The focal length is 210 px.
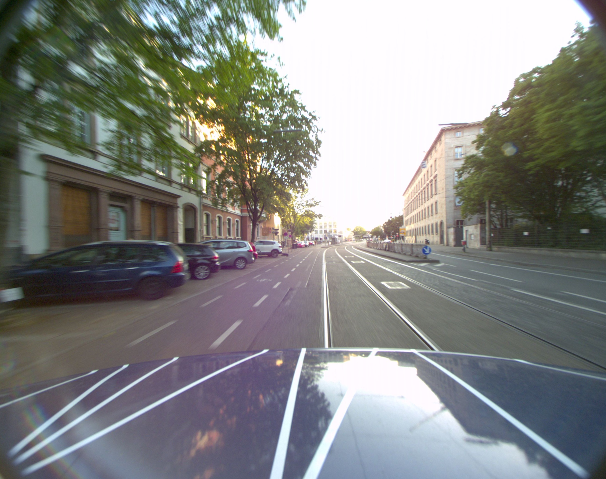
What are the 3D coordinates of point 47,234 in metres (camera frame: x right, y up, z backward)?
(-9.79, 0.27, -8.10)

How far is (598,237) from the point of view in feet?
42.9

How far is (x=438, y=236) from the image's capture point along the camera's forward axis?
41758mm

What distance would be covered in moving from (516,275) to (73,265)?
15769 mm

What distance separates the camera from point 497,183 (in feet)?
51.1

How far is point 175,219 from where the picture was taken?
1499 cm

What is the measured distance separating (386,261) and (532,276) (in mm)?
7144

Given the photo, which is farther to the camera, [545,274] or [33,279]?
[545,274]

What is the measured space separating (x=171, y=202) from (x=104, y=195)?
4.44 metres

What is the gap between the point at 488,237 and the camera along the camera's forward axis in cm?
2174

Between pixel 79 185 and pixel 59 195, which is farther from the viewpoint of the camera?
pixel 79 185

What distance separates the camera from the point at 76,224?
9413 mm

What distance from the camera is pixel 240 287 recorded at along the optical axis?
26.5ft

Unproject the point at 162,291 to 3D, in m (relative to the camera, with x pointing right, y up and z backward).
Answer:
(-3.81, -1.33, -5.71)

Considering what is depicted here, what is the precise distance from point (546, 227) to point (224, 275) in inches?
932

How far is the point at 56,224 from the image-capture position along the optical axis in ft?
27.4

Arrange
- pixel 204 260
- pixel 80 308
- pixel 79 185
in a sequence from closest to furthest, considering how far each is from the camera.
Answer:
1. pixel 80 308
2. pixel 204 260
3. pixel 79 185

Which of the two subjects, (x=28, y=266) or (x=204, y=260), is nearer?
(x=28, y=266)

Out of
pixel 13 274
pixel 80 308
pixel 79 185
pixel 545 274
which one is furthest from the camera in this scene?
pixel 545 274

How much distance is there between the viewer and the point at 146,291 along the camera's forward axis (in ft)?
18.2

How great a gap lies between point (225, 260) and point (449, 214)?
38.7m

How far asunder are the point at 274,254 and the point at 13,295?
1550cm

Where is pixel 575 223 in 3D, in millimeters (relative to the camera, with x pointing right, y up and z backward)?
(19299, 1280, -15117)
